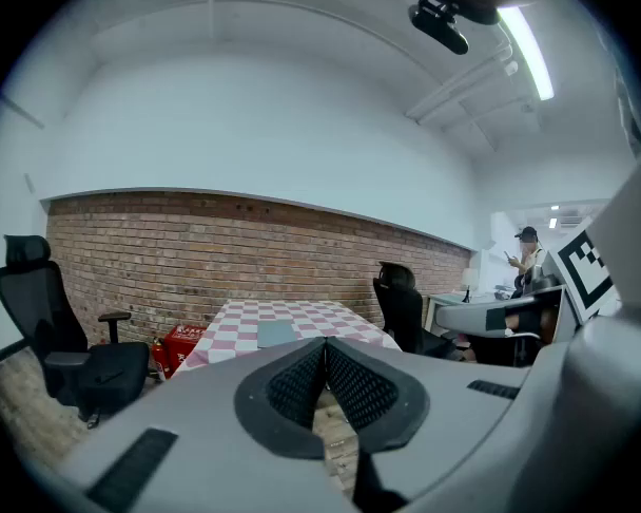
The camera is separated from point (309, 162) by 0.999 m.
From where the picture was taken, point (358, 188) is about 1.135 m away.
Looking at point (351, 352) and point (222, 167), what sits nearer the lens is point (351, 352).
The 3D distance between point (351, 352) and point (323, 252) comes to 1.110 m.
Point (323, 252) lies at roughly 1.188 m from the camera.
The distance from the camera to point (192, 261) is 0.886 m.
